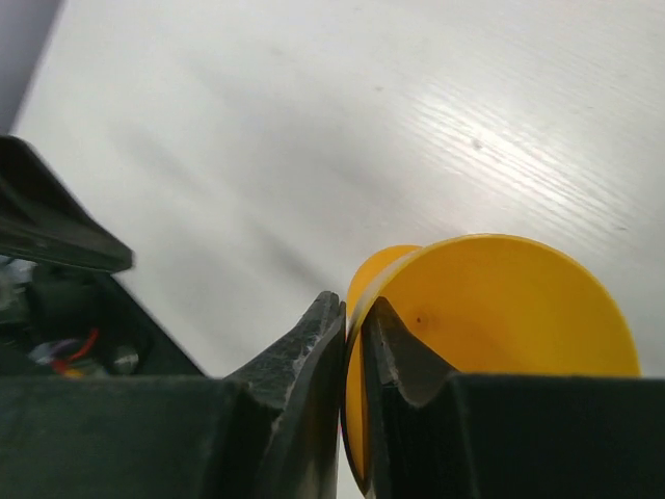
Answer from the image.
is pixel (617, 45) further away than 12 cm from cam yep
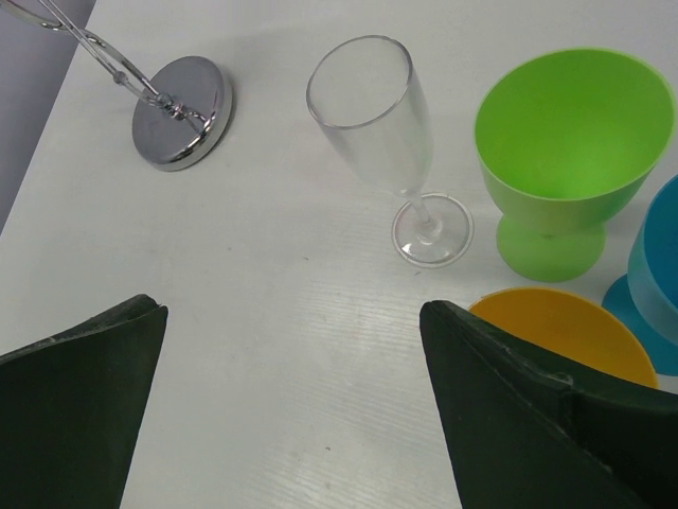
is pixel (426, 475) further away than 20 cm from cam yep
